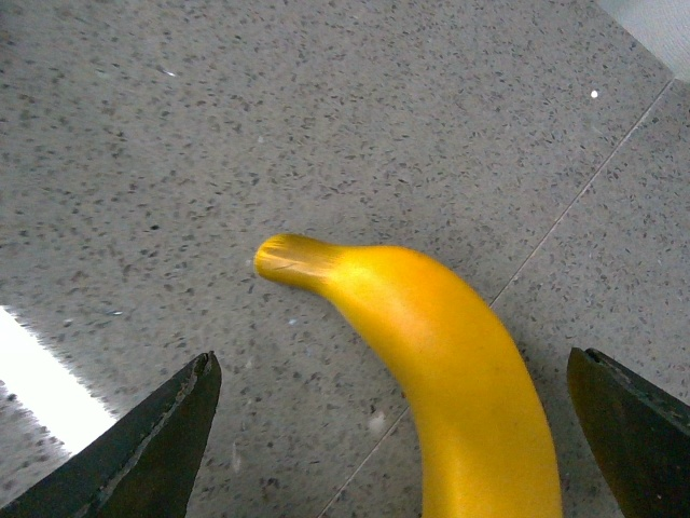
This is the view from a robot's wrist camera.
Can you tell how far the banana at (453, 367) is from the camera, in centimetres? Roughly 12 cm from the viewpoint.
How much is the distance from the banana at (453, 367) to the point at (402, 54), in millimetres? ~143 mm
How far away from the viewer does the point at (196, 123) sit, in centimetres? 17 cm, roughly.
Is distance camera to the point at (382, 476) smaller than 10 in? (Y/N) Y
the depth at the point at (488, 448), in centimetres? About 12 cm.
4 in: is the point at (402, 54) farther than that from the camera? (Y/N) Y
